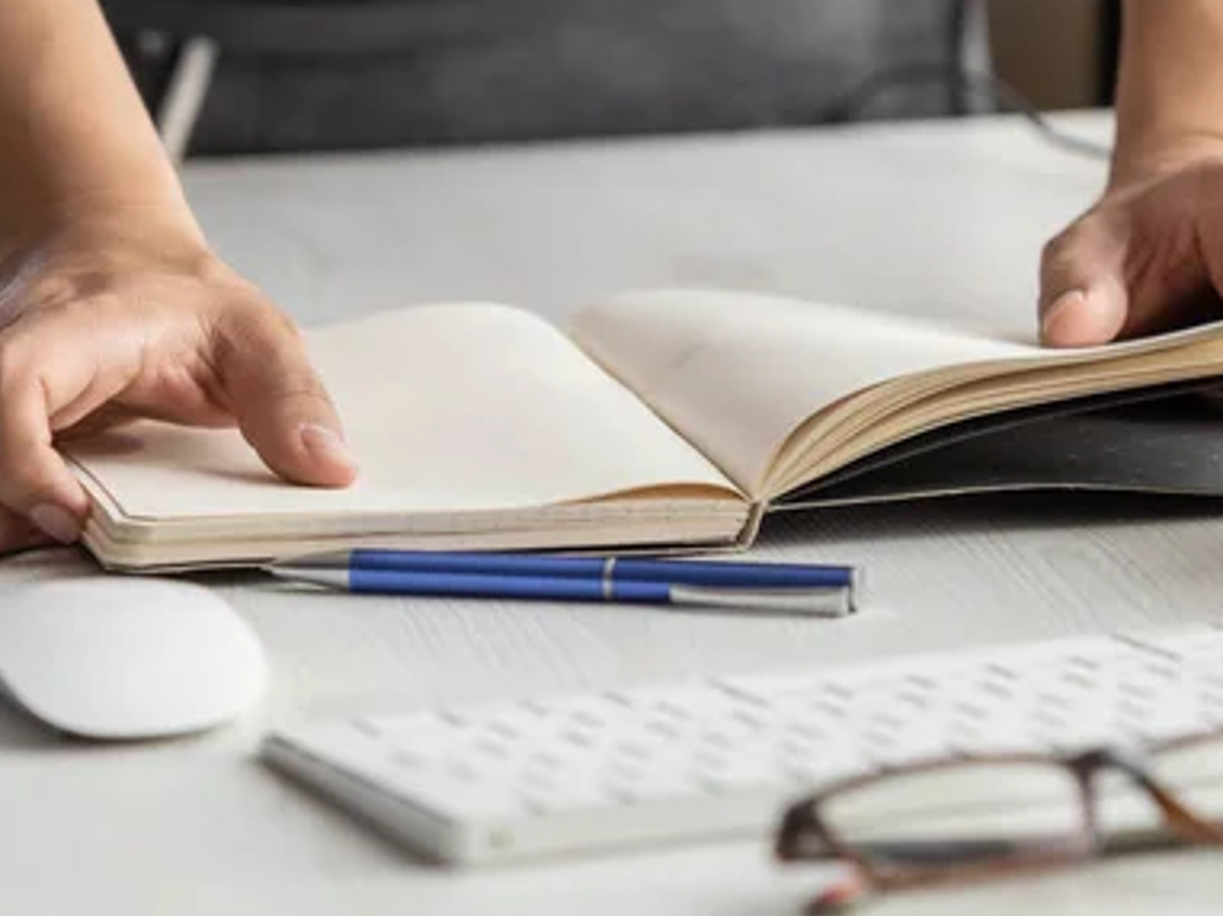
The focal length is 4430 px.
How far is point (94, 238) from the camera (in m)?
1.157
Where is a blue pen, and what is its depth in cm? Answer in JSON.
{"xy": [571, 587], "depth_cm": 102.8}
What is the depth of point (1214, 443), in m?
1.117
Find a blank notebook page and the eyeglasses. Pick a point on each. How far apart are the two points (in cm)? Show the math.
Blank notebook page: pixel (417, 427), depth ≈ 112.0 cm
Eyeglasses: pixel (1109, 824), depth ≈ 86.2 cm
Gap in the image plane ≈ 16.2 cm
Depth gap = 112.0 - 86.2 = 25.8 cm
Total distance = sqrt(gap in the image plane^2 + depth gap^2) = sqrt(16.2^2 + 25.8^2) = 30.5 cm
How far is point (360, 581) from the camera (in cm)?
103.6
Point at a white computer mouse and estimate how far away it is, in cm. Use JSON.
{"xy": [110, 654], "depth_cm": 94.9}
